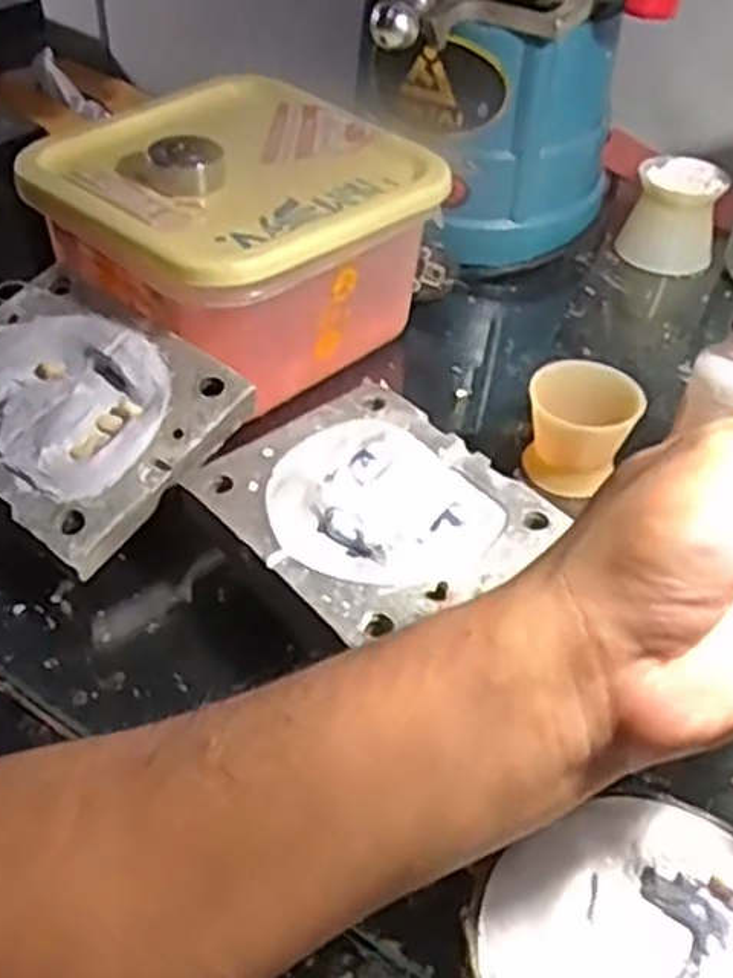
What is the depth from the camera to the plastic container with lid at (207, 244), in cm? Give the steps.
Edge pixels: (101, 121), (391, 342)
Physical span parallel to the image plane ≈ 19.4 cm
Span in pixels = √((391 − 101)² + (342 − 121)²) = 365 px
Focal length ≈ 960 px
Distance = focal length × physical span / span in pixels = 960 × 19.4 / 365 = 51.0 cm
